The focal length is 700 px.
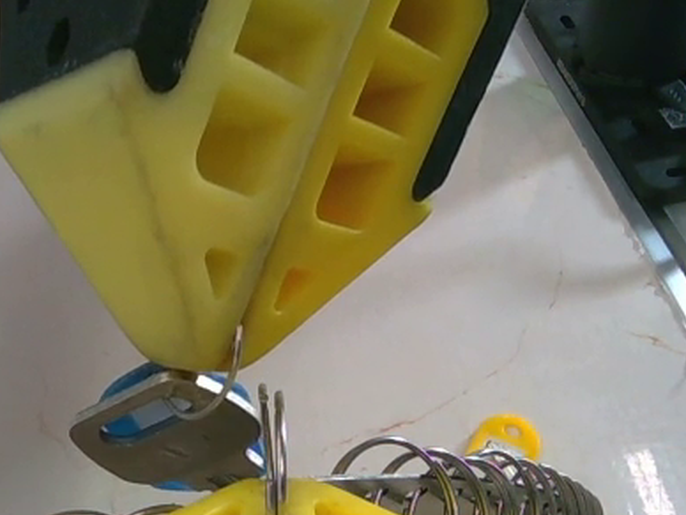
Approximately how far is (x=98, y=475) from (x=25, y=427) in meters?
0.045

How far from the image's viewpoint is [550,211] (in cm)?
33.6

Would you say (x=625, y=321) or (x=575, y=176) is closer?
(x=625, y=321)

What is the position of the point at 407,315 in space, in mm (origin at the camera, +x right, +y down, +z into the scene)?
(27, 25, 302)

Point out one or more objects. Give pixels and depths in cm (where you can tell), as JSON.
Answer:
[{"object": "small split rings", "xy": [480, 494]}, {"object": "blue-tagged key", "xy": [152, 430], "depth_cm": 9.3}]

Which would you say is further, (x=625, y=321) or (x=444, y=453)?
(x=625, y=321)

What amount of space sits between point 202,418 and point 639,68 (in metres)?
0.342

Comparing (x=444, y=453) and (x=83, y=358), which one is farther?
(x=83, y=358)

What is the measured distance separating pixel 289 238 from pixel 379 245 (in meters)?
0.016

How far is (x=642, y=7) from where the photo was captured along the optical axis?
0.344 meters

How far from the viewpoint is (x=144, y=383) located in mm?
87

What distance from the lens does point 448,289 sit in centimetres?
31.0

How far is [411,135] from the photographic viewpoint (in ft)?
0.298

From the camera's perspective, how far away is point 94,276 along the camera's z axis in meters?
0.084

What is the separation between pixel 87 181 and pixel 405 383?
220 millimetres

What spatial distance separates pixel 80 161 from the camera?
7.2 centimetres

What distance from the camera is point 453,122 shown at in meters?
0.095

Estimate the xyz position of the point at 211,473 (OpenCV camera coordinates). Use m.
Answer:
(-0.020, 0.033, 0.104)
